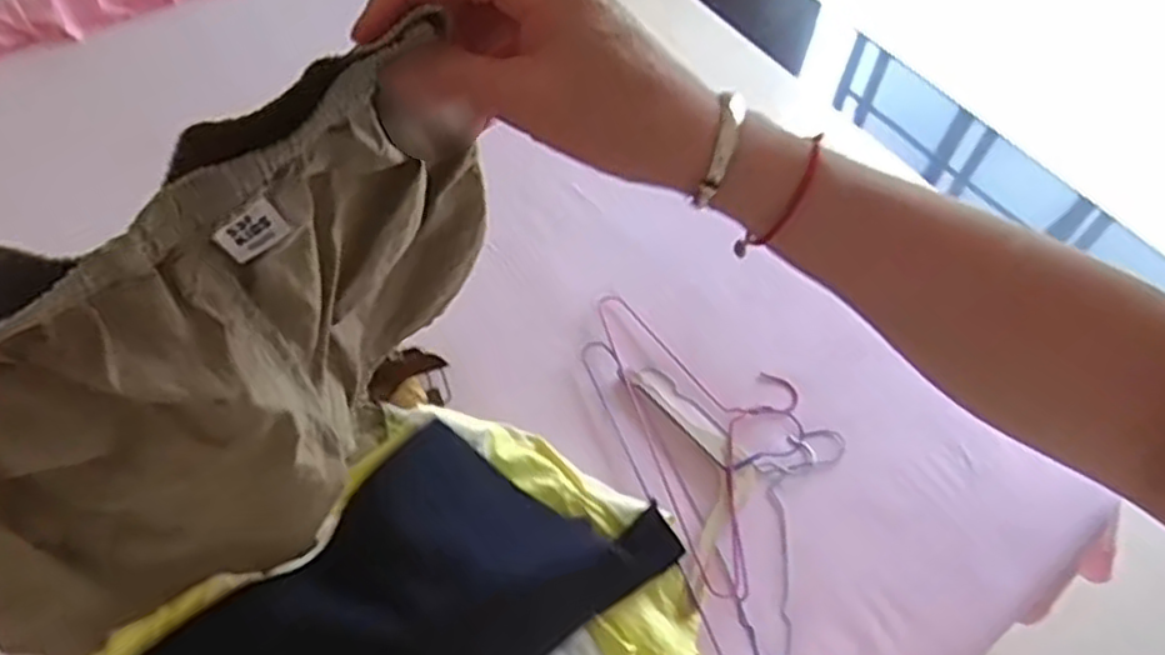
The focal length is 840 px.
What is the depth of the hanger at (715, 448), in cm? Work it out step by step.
Edge pixels: (618, 295), (726, 598)
Actual span ≈ 38.8 cm
Span in pixels = √((726 - 618)² + (598 - 295)²) = 322 px
Distance from the camera = focal length · actual span / span in pixels = 840 · 38.8 / 322 = 101.2 cm
